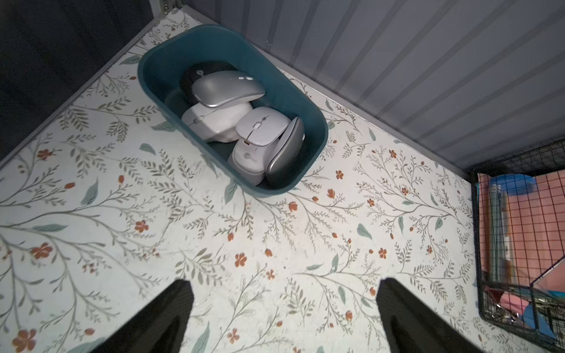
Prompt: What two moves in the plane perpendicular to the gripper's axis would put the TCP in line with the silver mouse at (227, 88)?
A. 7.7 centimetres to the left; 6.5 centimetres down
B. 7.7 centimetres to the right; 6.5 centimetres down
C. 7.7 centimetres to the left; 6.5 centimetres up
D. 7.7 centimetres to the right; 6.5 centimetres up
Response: C

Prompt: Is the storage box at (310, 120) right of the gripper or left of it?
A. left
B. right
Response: B

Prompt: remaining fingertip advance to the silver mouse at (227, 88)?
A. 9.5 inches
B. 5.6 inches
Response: A

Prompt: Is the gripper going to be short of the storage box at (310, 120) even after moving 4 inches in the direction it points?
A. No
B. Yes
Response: B

